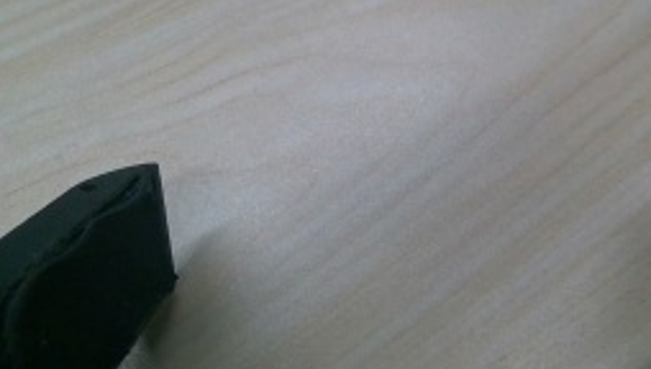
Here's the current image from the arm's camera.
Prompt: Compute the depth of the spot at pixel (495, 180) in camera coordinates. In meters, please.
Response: 0.102 m.

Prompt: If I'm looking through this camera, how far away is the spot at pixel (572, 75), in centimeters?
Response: 10.9 cm.

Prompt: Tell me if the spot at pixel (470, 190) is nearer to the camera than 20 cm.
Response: Yes.

